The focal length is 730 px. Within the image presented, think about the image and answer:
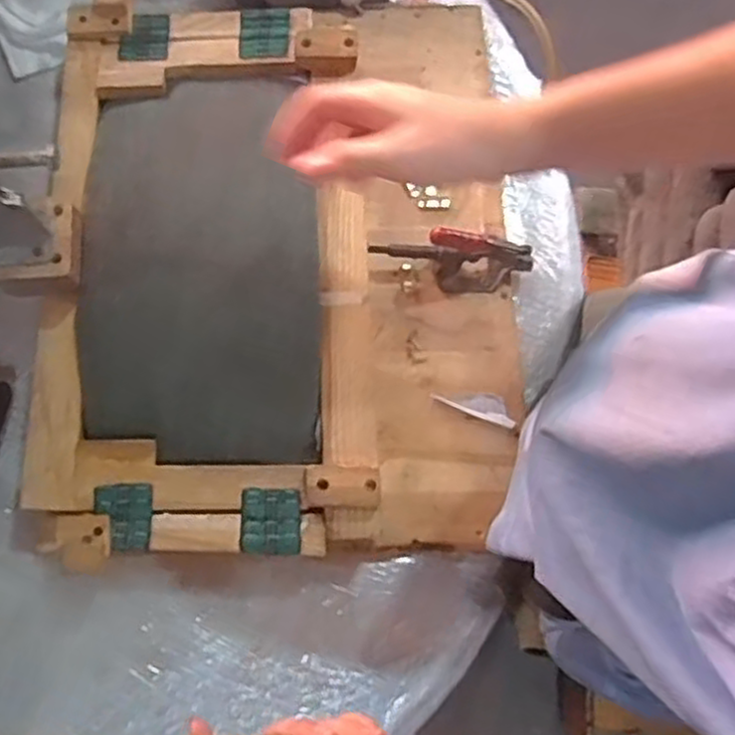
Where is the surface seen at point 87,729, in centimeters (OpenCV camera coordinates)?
(-23.4, 29.6, 59.6)

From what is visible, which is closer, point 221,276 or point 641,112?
point 641,112

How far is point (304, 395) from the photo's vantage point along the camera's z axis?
616mm

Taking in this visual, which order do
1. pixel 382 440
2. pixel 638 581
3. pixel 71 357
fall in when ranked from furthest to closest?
1. pixel 382 440
2. pixel 71 357
3. pixel 638 581

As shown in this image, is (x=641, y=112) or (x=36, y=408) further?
(x=36, y=408)

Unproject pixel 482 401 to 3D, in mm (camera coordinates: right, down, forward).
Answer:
(95, 27, 678)

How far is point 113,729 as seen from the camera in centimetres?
59.9

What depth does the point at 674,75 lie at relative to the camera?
41.4cm

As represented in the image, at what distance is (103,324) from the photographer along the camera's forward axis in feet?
1.943

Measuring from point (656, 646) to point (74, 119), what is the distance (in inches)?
23.88

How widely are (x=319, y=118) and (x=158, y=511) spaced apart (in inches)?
12.99

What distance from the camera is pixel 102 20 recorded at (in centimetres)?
65.3

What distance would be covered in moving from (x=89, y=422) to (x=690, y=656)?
0.436 metres

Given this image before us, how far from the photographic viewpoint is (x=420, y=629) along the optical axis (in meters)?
0.658

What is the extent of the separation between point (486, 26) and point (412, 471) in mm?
472

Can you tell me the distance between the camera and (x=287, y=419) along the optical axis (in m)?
0.608

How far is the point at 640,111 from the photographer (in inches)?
16.82

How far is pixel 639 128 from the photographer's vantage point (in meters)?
0.433

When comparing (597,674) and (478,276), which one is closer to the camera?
(597,674)

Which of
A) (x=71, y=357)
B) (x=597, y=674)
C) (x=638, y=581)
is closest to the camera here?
(x=638, y=581)

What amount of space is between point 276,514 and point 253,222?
24.9cm

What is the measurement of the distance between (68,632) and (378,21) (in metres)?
0.656

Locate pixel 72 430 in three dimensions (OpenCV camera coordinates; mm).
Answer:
(-248, 52, 584)
